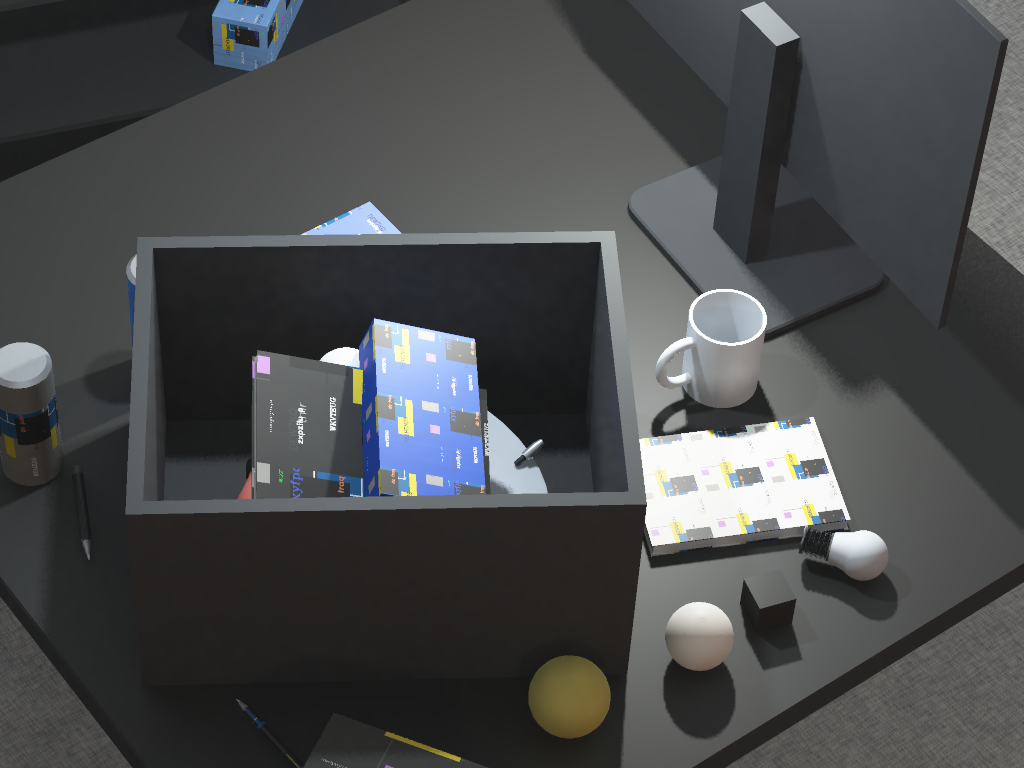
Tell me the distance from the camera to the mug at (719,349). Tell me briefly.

Close to 2.49 metres.

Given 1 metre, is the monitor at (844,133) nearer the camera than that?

No

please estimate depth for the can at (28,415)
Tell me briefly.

2.38 metres from the camera.

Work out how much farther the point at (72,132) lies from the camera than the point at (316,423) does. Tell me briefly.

1.18 metres behind.

